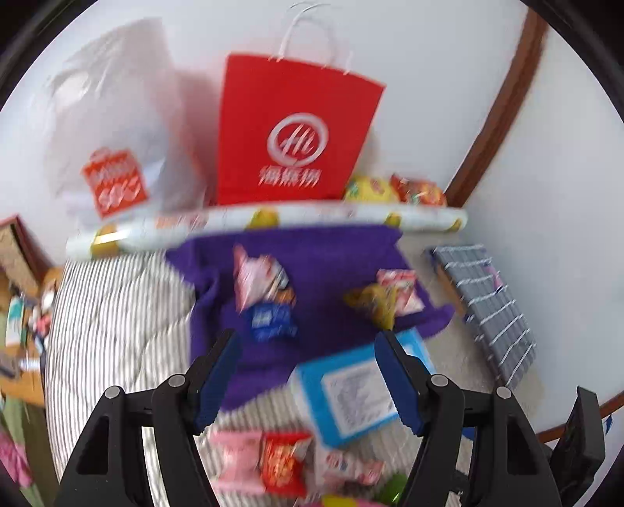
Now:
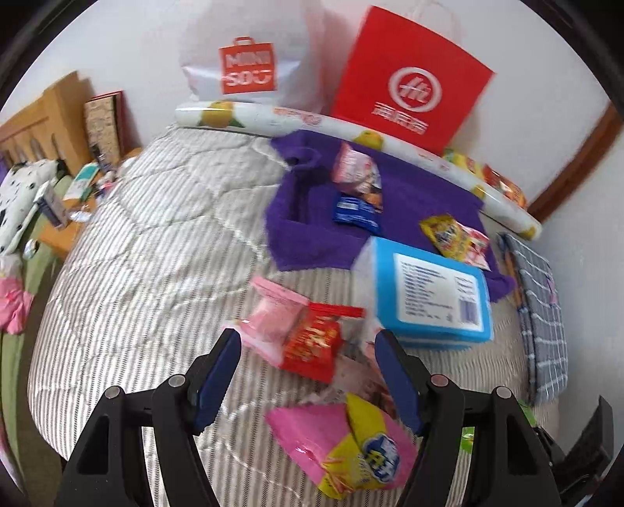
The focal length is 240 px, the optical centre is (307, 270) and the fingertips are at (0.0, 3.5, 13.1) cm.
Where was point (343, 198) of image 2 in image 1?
[256, 311]
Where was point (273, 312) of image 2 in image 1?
[239, 460]
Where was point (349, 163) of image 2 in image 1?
[250, 279]
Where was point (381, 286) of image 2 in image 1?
[318, 416]
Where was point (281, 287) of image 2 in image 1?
[235, 432]
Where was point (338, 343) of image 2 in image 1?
[301, 464]
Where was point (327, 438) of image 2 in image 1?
out of view
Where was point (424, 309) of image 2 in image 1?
[363, 415]
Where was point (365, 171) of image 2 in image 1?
[268, 280]
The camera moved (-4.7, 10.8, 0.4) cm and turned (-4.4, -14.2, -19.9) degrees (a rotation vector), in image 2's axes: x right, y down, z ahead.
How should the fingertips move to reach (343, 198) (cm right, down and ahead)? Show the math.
Match in image 1: (256, 311)
Lens distortion: small
Corrected for the turn = (256, 311) rotated by (4.4, 14.2, 19.9) degrees = (308, 283)
Parallax in y = 283 - 198 = 85 px
Pixels from centre = 283 - 270 = 13 px
Depth = (focal length * move down - pixels from centre * move ahead) / parallax = (240 * 10.8 - 13 * 0.4) / 85 = (2592 - 5.2) / 85 = 2586.8 / 85 = 30.4 cm
Right of the camera: about 4.7 cm
Down from the camera: about -9.6 cm
Offset = (right, down, depth) - fingertips = (4.7, -9.6, 30.4) - (0.0, 3.5, 13.1) = (4.7, -13.1, 17.3) cm
Between the fingers? no
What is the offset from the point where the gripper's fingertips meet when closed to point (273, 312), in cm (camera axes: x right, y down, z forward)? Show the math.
Match in image 1: (239, 460)
Lens distortion: too large to triangulate
Estimated depth: about 19.2 cm
Right of the camera = (x - centre x) * depth / focal length = (273 - 307) * 19.2 / 240 = -2.7 cm
Down from the camera = (y - centre y) * depth / focal length = (312 - 270) * 19.2 / 240 = 3.4 cm
Offset = (right, down, depth) - fingertips = (-2.7, 3.4, 19.2) - (0.0, 3.5, 13.1) = (-2.7, -0.1, 6.1) cm
Between the fingers? no
